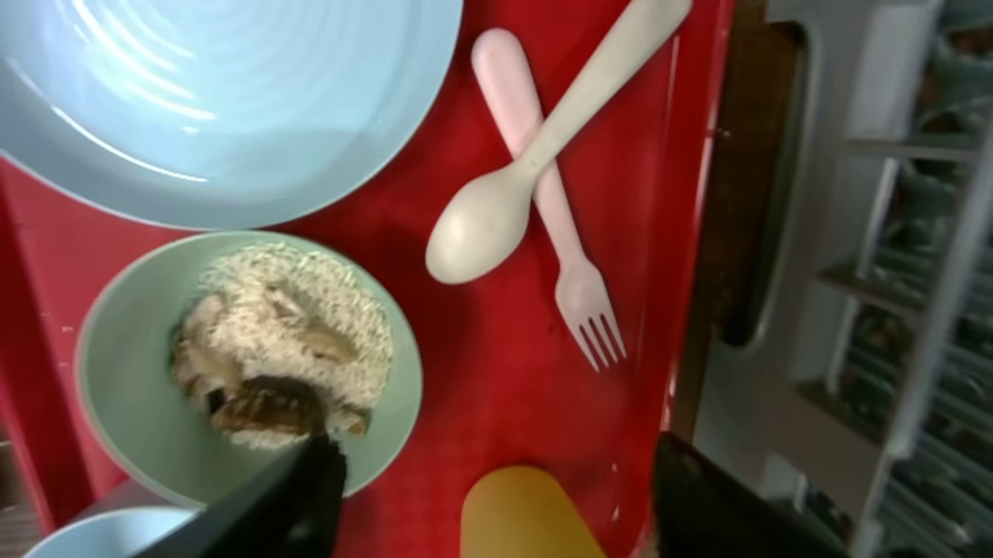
direction to move the spoon at 481,225 to reach the pale blue plate at 205,113, left or right: left
Best lateral move for the gripper to line up with the red tray at 522,408: right.
In this shot, the vertical image direction of the red tray at 522,408 with respect to the pale blue plate at 205,113 is down.
